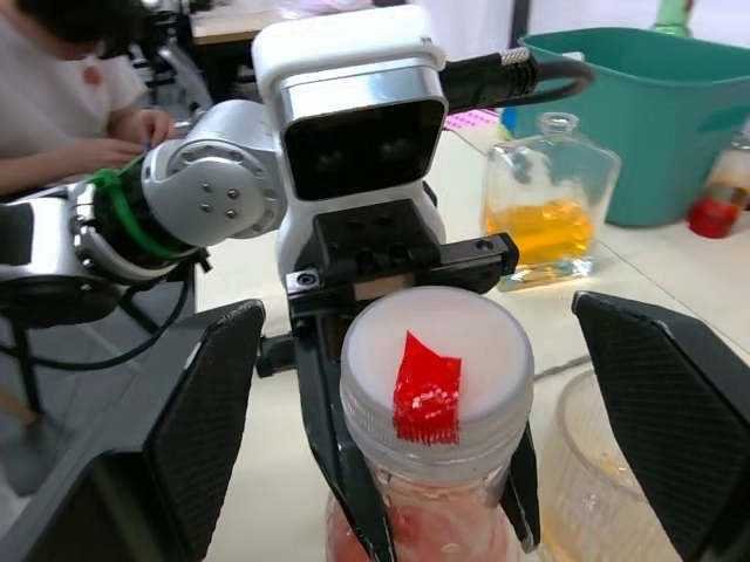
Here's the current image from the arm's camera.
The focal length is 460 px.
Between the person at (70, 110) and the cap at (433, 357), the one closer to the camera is the cap.
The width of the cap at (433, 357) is 3.8 centimetres.
